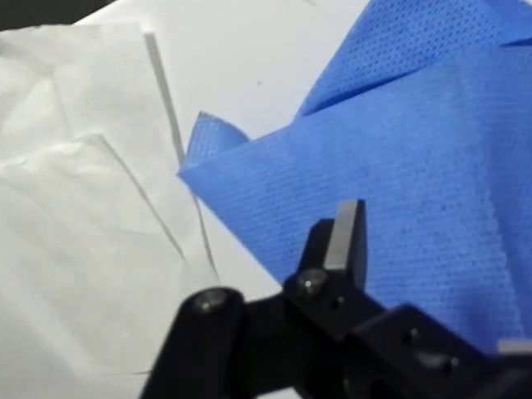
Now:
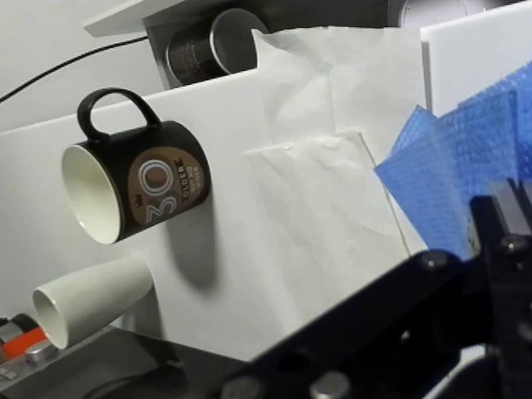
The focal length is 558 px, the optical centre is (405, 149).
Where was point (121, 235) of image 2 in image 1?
out of view
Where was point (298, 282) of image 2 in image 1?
[63, 308]
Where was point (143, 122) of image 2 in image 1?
out of view
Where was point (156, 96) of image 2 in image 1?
out of view
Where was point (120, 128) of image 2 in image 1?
out of view
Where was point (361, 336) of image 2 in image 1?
on the gripper
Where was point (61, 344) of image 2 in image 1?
out of view
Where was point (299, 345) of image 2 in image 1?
on the gripper
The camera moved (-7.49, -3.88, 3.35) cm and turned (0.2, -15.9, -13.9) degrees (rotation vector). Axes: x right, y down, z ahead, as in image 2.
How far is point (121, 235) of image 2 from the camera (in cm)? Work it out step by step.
Match in image 1: out of view, so can't triangulate
Depth by eye ≈ 46.0 cm
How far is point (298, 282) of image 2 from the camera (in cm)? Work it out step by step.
Match in image 1: (63, 308)
Lens distortion: small
Corrected for the turn = (63, 308) rotated by (-0.2, 15.9, 13.9) degrees = (224, 232)
Parallax in x = 224 - 298 = -74 px
Pixels from centre = 224 - 405 = -181 px
Depth = (focal length * move right - pixels from centre * move ahead) / parallax = (558 * (-7.49) - (-181) * 3.35) / (-74) = (-4179.42 - (-606.35)) / (-74) = -3573.07 / (-74) = 48.3 cm
